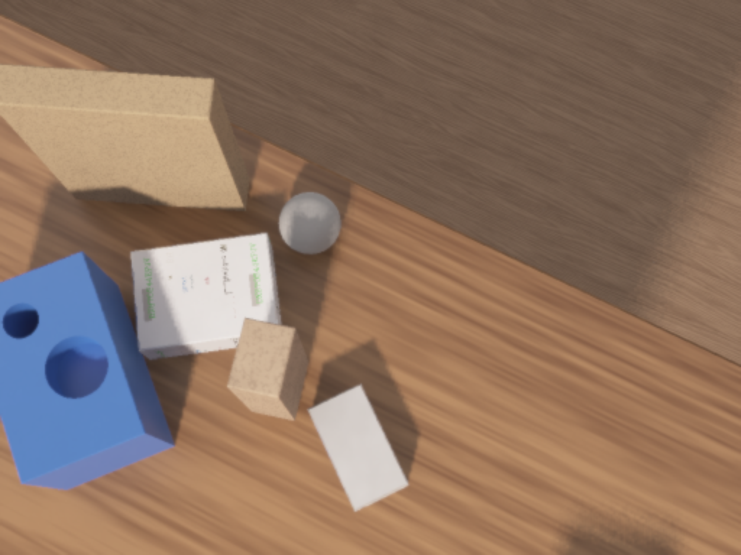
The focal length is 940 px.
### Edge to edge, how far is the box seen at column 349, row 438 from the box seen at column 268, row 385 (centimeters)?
roughly 0.7 cm

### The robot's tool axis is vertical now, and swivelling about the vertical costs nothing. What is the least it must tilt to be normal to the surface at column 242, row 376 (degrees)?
roughly 0°

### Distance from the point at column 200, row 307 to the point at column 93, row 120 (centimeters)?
roughly 11.6 cm

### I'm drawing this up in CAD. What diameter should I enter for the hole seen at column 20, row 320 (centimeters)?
roughly 1.8 cm

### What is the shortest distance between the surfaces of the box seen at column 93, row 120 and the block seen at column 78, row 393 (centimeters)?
roughly 4.9 cm

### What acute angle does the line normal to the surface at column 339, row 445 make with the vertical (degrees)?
roughly 0°

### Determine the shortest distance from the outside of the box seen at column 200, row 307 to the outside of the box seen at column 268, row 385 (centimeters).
roughly 0.6 cm

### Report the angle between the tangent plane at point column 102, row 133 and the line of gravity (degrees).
roughly 0°

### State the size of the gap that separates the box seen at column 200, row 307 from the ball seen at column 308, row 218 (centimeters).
roughly 0.7 cm

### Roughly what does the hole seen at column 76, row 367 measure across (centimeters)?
roughly 3.0 cm

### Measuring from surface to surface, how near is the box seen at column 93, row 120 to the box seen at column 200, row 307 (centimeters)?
roughly 2.3 cm

